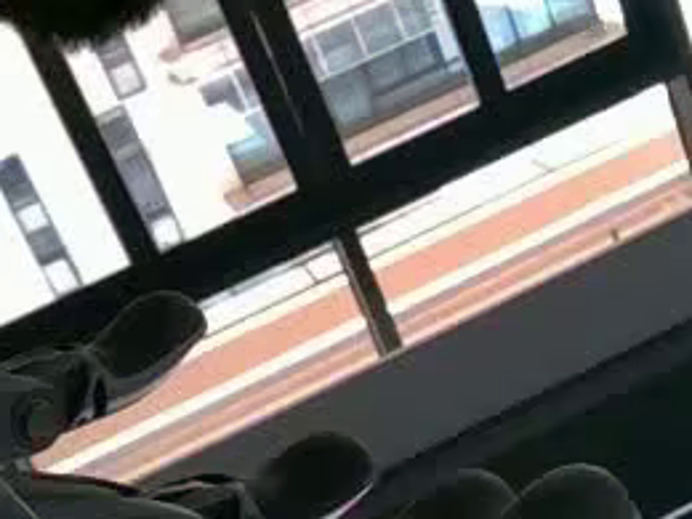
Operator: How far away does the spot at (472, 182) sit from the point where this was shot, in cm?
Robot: 352 centimetres.
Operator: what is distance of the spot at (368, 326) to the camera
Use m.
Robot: 3.62 metres.
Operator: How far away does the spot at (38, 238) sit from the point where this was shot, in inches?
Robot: 136 inches.
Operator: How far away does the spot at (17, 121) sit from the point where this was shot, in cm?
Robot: 335 centimetres.
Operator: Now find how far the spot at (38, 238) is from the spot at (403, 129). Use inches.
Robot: 45 inches.
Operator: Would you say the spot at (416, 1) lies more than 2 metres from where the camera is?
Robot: Yes.
